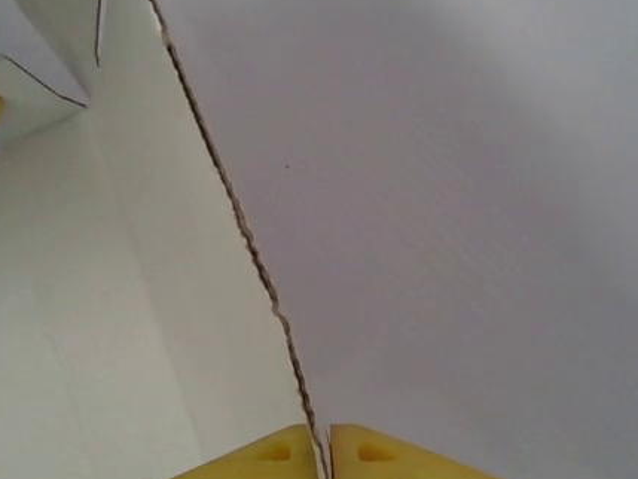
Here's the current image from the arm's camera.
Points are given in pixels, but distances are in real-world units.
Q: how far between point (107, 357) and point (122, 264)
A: 3.8 cm
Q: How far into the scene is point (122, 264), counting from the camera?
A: 24.2 cm
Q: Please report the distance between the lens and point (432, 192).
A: 24.0 cm
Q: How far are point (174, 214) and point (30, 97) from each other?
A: 7.2 cm
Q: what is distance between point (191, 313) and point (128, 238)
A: 4.3 cm
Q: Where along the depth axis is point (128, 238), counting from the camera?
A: 24.5 cm
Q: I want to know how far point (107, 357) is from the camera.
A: 23.0 cm
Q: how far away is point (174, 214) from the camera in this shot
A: 24.6 cm
